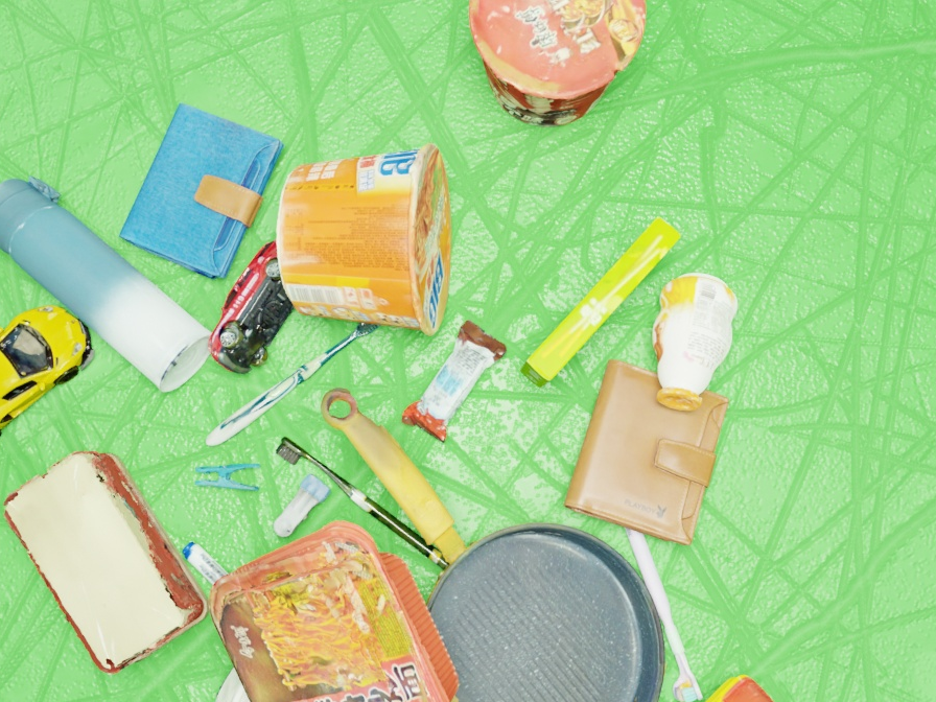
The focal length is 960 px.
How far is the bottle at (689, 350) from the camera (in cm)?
77.6
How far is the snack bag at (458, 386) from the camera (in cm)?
80.7
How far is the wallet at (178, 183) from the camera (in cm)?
82.6
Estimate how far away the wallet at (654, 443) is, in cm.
78.7
